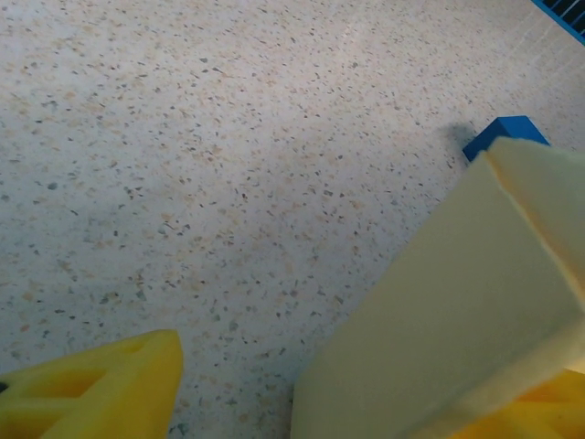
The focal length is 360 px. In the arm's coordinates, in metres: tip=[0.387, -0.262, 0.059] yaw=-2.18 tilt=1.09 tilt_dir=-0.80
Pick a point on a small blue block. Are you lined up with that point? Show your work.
Small blue block: at (516, 127)
Going straight down, the gripper lands at: (255, 378)
Offset right in the picture ≈ 0.149 m
Offset up in the picture ≈ 0.149 m
Picture right, in the arm's axes = (cos(yaw), sin(yaw)) = (cos(-2.18), sin(-2.18)) = (-0.572, -0.820)
Picture up, in the arm's axes = (-sin(yaw), cos(yaw)) = (0.820, -0.572)
Move = offset right * picture right + offset up * picture up = 0.149 * (-0.572, -0.820) + 0.149 * (0.820, -0.572) = (0.037, -0.207) m
Target = tip + move = (0.387, -0.262) + (0.037, -0.207) = (0.424, -0.469) m
Distance to move = sqrt(0.037^2 + (-0.207)^2) = 0.210 m
Lined up (within 0.02 m)? 0.210 >= 0.02, so no
